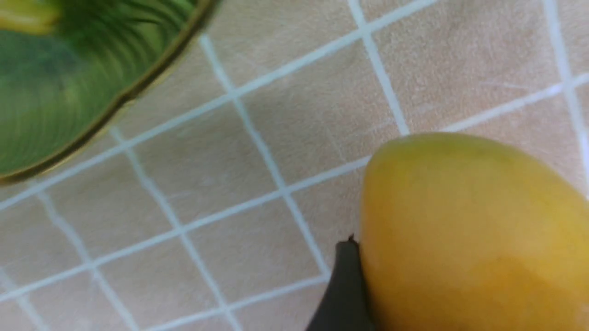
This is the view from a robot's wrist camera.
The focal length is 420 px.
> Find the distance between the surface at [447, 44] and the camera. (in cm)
13
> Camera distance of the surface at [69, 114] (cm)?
16
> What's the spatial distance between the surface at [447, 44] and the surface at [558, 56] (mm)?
32
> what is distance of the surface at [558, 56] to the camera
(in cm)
12
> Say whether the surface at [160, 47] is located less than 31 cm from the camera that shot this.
Yes
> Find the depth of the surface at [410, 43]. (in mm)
128
